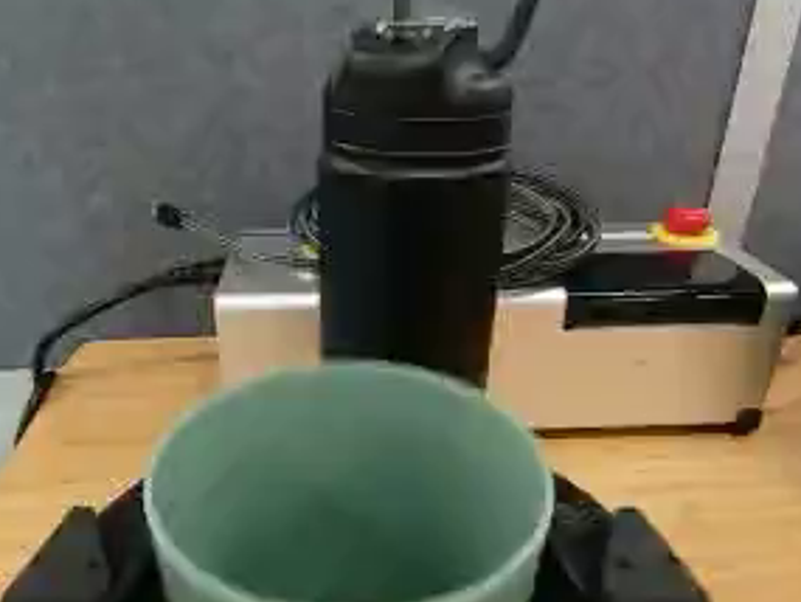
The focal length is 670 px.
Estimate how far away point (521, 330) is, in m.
0.392
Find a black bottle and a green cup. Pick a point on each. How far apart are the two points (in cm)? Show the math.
Black bottle: pixel (417, 94), depth ≈ 21.5 cm
Green cup: pixel (347, 510), depth ≈ 18.8 cm
Gap across the image ≈ 12.9 cm
Depth gap = 21.5 − 18.8 = 2.7 cm
Total distance = √(gap across the image² + depth gap²) = √(12.9² + 2.7²) = 13.2 cm
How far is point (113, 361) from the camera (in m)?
0.532
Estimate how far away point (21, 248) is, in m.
0.568
